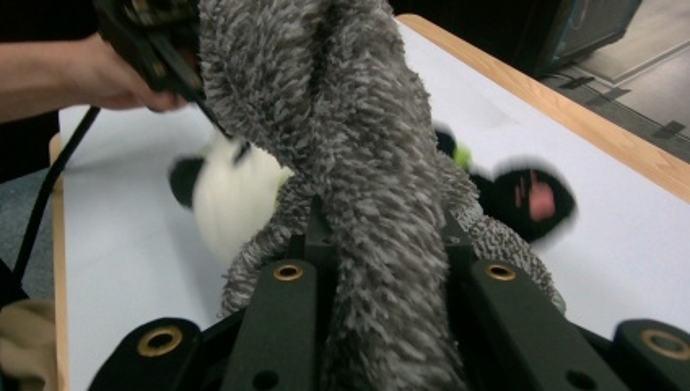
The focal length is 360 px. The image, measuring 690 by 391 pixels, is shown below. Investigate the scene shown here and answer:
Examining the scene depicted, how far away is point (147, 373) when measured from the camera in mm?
51

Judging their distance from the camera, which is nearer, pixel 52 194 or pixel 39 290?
pixel 52 194

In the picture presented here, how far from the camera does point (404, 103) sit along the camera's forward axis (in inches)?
3.31

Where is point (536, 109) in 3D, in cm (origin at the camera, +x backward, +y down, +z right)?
(-40.6, -9.8, 22.1)

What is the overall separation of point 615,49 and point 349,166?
7.035 feet

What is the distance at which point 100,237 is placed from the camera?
327 millimetres

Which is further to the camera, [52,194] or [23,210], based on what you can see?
[23,210]

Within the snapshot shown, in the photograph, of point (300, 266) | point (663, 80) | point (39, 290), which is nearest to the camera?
point (300, 266)

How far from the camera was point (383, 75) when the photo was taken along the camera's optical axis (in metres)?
0.09

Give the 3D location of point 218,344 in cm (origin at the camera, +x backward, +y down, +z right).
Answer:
(-6.5, 2.7, -2.3)

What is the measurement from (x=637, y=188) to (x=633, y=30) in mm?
2042

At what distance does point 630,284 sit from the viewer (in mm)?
264

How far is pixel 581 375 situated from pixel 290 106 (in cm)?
7.8

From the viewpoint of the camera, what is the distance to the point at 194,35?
0.817ft

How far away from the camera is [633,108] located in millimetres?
1382

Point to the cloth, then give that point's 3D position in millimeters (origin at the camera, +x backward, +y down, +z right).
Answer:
(358, 123), at (-84, -17, 3)

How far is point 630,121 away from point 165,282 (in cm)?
165.8

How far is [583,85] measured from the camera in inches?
58.94

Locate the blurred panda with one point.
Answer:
(231,196)
